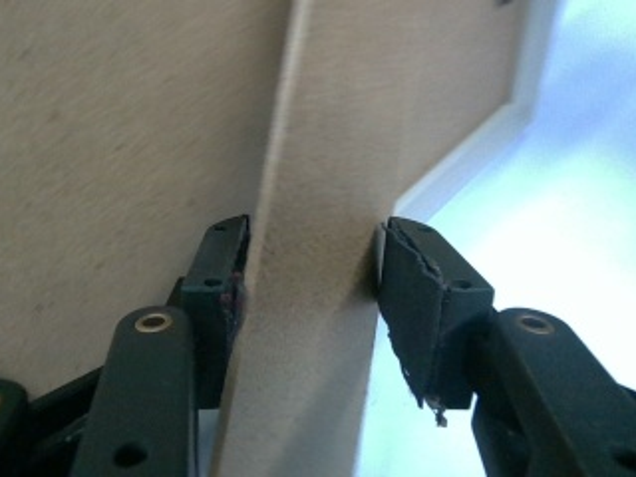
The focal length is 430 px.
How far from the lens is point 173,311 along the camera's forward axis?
7.0 centimetres

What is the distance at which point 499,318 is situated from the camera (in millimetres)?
72

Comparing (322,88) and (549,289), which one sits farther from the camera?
(549,289)

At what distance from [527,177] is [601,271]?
5.2cm

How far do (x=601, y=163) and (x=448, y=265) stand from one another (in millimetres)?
182

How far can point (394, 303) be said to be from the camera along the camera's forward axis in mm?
93

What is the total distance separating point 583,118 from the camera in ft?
0.764

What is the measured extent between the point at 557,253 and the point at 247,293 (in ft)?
0.532

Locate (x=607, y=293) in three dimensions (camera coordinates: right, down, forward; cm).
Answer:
(11.8, 2.2, 18.7)

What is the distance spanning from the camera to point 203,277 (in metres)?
0.076

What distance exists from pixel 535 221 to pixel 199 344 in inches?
6.89

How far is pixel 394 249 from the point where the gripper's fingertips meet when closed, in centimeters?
2.7

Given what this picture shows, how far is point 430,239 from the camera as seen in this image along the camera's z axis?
0.092 metres

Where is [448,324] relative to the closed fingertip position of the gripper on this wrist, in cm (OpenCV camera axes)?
(2.3, 0.7, -3.8)

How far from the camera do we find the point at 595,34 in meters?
0.265

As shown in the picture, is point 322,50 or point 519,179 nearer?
point 322,50

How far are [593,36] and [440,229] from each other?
167mm

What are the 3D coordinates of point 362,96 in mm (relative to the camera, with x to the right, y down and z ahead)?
(10, -31, 96)

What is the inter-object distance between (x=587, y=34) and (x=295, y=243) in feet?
0.880

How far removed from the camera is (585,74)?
24.8 cm

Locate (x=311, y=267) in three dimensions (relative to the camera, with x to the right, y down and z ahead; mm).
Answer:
(-2, 6, 88)

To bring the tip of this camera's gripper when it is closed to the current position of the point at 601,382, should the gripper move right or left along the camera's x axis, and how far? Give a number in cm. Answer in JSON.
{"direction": "right", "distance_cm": 3.8}

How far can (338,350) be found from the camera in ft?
0.299

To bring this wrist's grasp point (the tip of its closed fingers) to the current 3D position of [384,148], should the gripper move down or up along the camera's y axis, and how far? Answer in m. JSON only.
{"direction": "up", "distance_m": 0.028}
